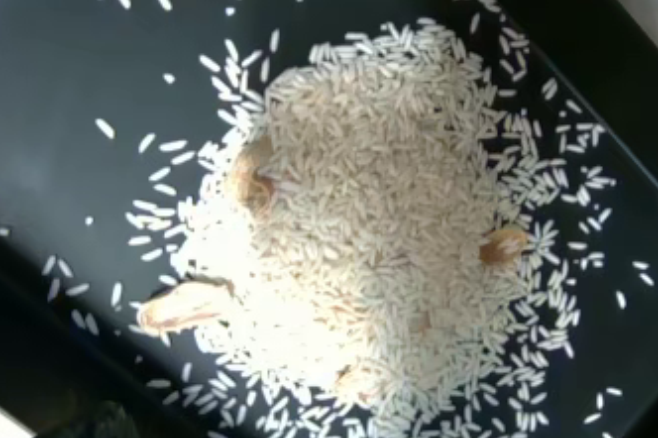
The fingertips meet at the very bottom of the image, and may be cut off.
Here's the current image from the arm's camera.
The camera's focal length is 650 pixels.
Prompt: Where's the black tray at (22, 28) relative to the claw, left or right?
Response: Horizontally, the black tray at (22, 28) is offset from the gripper to the left.

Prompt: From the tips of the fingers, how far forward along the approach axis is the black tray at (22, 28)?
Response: For the fingertips to be even with the black tray at (22, 28), the arm must advance 114 millimeters.

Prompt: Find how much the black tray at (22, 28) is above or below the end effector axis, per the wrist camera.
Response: In the gripper frame, the vertical correction needed to align with the black tray at (22, 28) is 38 millimeters up.

